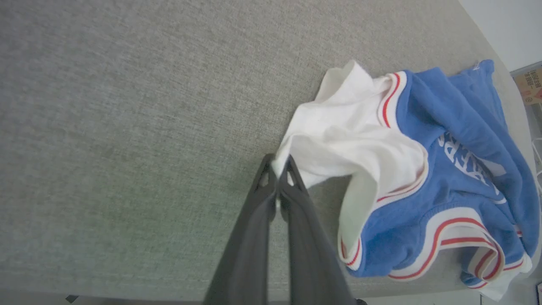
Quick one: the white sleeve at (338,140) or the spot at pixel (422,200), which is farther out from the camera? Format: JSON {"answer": "spot at pixel (422,200)"}
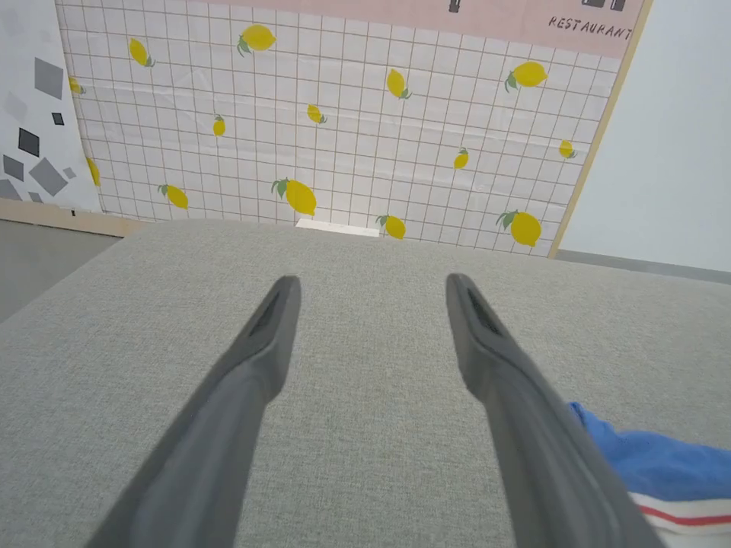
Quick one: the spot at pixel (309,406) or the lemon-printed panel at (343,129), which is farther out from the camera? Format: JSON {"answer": "lemon-printed panel at (343,129)"}
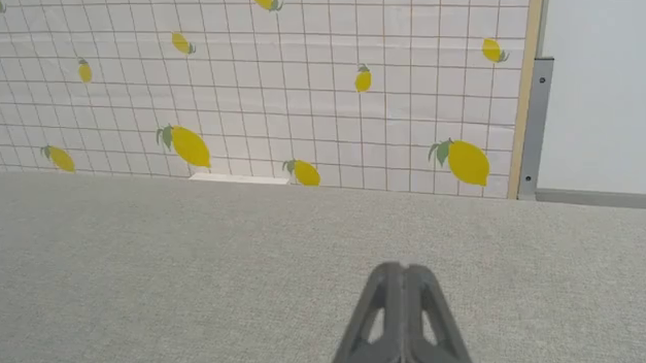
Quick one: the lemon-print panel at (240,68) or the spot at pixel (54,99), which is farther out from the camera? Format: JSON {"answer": "spot at pixel (54,99)"}
